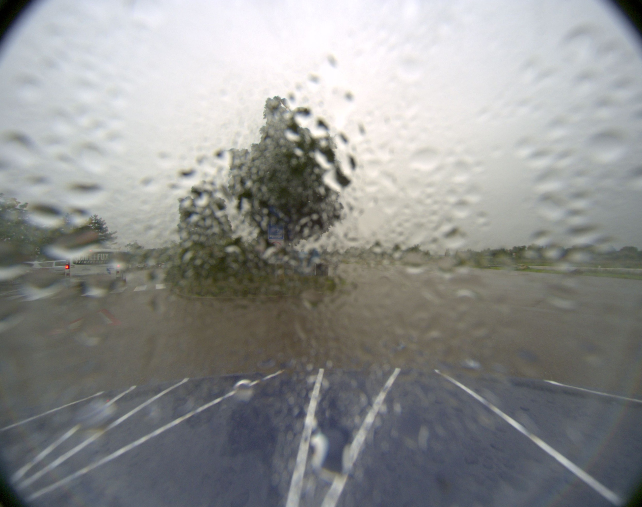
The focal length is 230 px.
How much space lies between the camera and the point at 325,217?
8802 millimetres

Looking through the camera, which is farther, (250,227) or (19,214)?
(19,214)

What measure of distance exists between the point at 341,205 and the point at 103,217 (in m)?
65.2

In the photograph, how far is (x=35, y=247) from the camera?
3819 centimetres

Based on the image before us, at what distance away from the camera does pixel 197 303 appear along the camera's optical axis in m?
7.38

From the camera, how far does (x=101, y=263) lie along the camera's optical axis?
41.4 ft

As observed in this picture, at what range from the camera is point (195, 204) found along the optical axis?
1737 centimetres

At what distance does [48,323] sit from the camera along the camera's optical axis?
5680mm

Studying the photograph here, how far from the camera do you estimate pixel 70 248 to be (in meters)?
34.6

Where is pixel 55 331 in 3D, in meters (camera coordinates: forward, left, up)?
(5.09, 6.03, -1.71)

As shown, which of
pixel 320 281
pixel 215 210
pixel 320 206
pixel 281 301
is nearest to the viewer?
pixel 281 301

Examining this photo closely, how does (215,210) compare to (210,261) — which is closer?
(210,261)

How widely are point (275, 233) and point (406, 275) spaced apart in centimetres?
1316

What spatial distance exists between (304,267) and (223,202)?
8829 millimetres

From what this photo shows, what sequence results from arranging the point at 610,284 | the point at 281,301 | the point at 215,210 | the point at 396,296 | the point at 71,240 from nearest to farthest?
the point at 281,301 → the point at 396,296 → the point at 610,284 → the point at 215,210 → the point at 71,240

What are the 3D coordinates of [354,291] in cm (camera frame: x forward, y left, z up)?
(961, -139, -153)

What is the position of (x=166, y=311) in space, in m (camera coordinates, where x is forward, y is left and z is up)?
(6.76, 4.67, -1.67)

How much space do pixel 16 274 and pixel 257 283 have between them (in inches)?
635

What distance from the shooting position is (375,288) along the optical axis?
10.8m

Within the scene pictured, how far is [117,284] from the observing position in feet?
36.3

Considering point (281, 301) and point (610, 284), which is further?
point (610, 284)

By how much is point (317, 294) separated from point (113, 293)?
32.1ft

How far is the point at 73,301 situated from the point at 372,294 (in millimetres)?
11467
